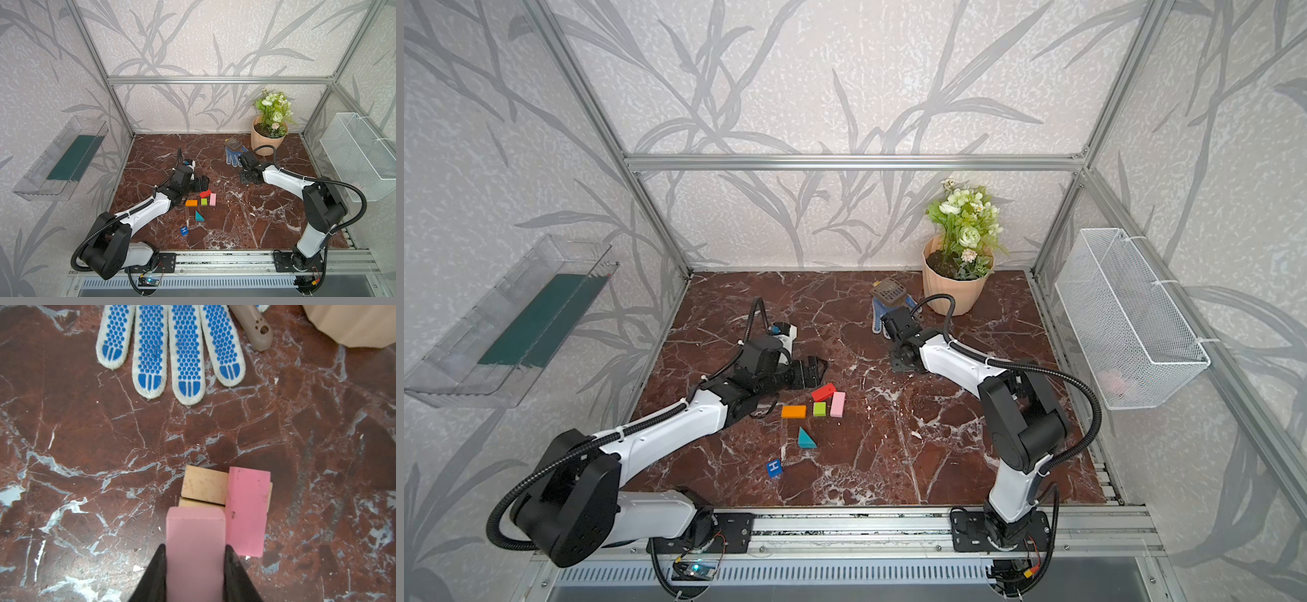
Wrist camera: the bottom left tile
### Tell me which is closer to the gripper: the paler pink block at pixel (195, 532) or the deep pink block at pixel (247, 509).
the paler pink block

